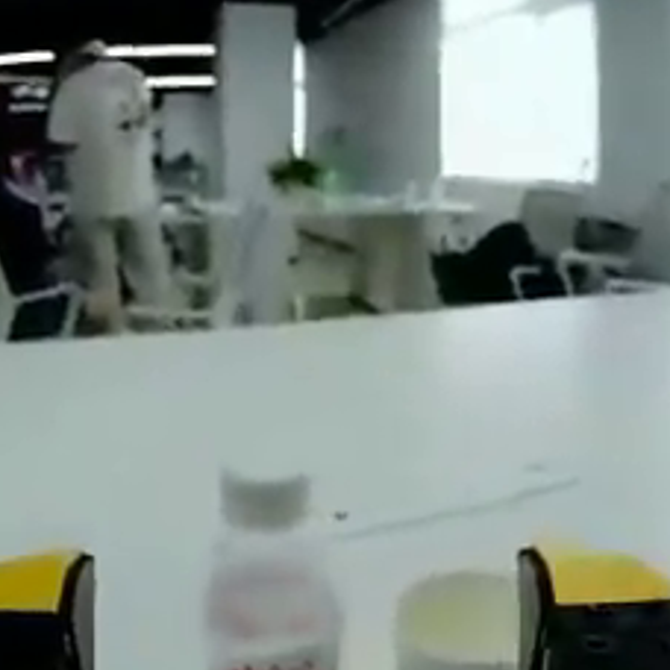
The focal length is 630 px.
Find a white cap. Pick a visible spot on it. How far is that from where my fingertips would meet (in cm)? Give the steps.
Where the fingertips would meet: at (276, 535), depth ≈ 12.4 cm
White cap: at (263, 506), depth ≈ 19.4 cm
Forward = object depth - fingertip depth = 19.4 - 12.4 = 7.0 cm
Right of the fingertips ≈ -0.6 cm
Down from the fingertips ≈ 1.8 cm
Straight-line distance = √(forward² + right² + down²) = √(7.0² + (-0.6)² + 1.8²) = 7.3 cm
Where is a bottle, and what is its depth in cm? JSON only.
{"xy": [274, 618], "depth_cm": 19.6}
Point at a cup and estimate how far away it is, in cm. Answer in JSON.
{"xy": [456, 618], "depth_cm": 26.4}
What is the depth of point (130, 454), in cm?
58.7
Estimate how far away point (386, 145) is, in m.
5.496
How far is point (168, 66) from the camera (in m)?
5.496
